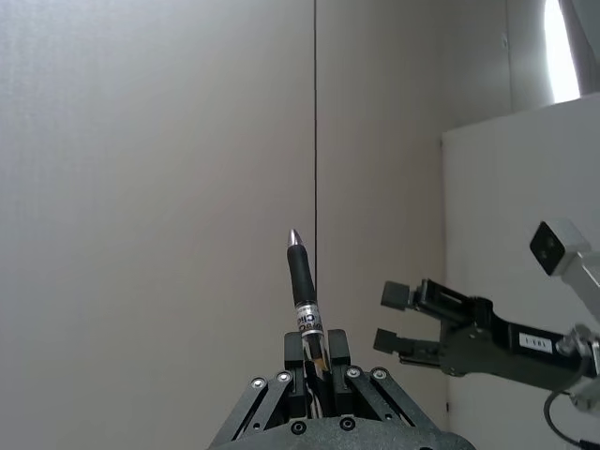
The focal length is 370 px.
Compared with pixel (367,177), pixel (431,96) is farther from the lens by 0.142 m.
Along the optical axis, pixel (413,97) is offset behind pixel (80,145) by 0.378 m.
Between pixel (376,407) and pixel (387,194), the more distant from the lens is pixel (387,194).
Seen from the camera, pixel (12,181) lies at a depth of 0.285 m.
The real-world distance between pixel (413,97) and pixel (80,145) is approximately 0.578 m.
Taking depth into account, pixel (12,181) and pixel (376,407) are 0.311 m apart.
